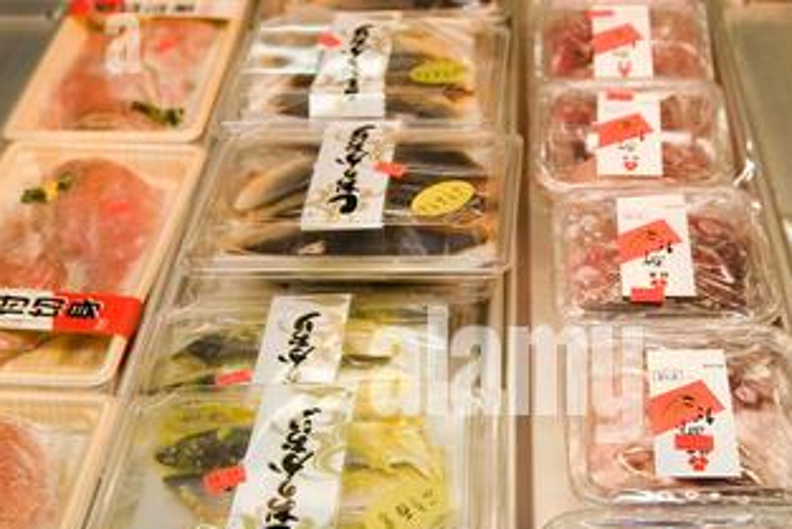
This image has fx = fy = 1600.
Determine whether the transparent plastic tray at pixel [373, 522] or point [54, 322] is closer to the camera. Answer in JSON.
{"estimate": "transparent plastic tray at pixel [373, 522]"}
Camera-to-white label with japanese calligraphy at pixel [287, 492] range? Use mm. Answer in JSON.
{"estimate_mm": 810}
Give the depth of point [578, 239] relative to the camera. Use mm. Answer in JSON.
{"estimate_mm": 989}
Would you say point [365, 304] sits under 2000 mm away from the camera? Answer in JSON.
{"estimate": true}
Point [87, 348] — depth? Use mm. Answer in JSON.
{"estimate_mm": 941}
